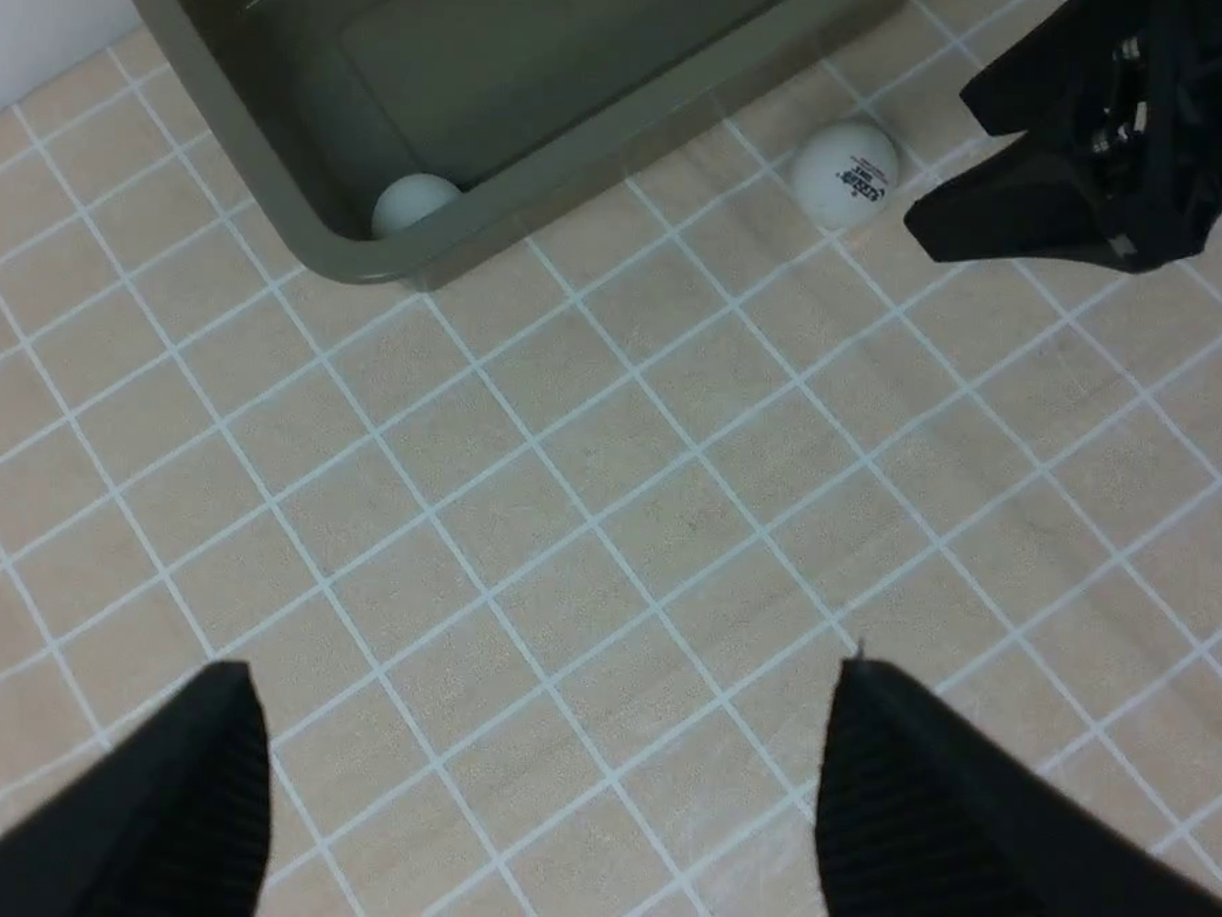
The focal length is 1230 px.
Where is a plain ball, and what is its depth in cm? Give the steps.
Position in the image: (847, 158)
Edges: (796, 198), (894, 149)
Apparent span = √((894 - 796)² + (198 - 149)²) = 110 px
Physical span ≈ 4.0 cm
Depth = focal length · physical span / apparent span = 1230 · 4.0 / 110 = 44.7 cm
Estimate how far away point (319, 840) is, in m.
0.428
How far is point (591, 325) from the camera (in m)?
0.488
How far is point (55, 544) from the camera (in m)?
0.470
